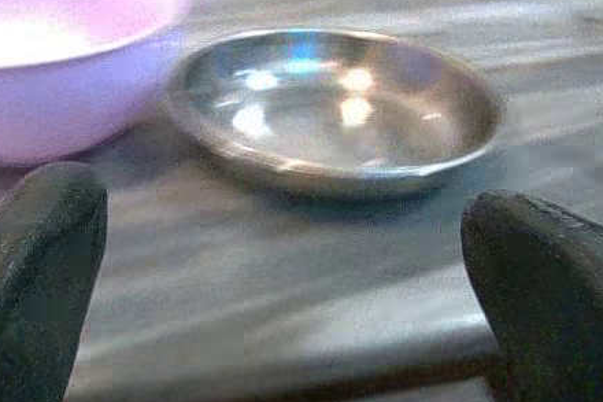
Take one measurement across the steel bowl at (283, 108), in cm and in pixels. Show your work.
Physical size ≈ 15.1 cm
Edge pixels: (164, 100), (498, 125)
Size in pixels = sqrt((498 - 164)^2 + (125 - 100)^2) = 335 px
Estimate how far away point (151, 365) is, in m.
0.176
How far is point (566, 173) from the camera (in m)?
0.275
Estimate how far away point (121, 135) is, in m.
0.282
